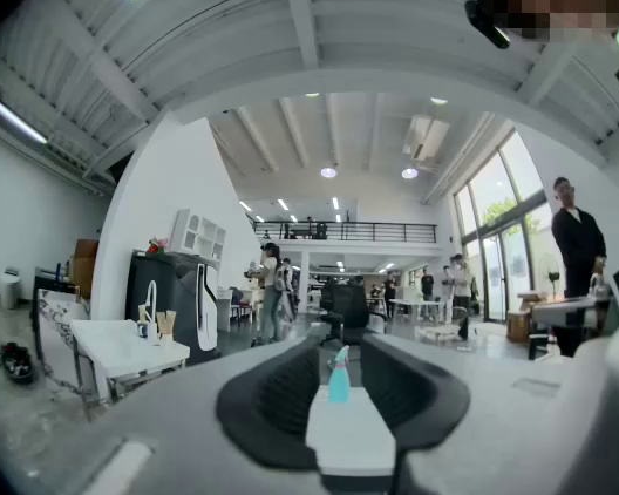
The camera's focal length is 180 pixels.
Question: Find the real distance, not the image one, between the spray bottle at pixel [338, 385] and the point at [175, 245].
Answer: ~280cm

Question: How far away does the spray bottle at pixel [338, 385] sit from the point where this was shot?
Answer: ~52cm

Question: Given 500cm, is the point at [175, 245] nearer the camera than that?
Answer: yes

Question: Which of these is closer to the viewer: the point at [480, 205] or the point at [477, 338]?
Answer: the point at [477, 338]

